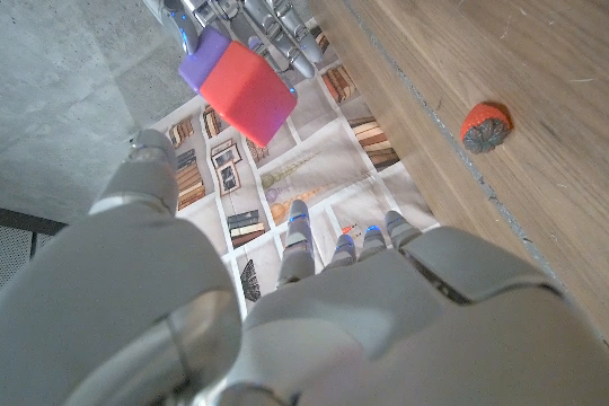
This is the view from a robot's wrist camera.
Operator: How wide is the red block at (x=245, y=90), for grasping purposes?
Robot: 5 centimetres
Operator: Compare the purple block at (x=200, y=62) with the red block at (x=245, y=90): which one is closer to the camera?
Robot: the red block
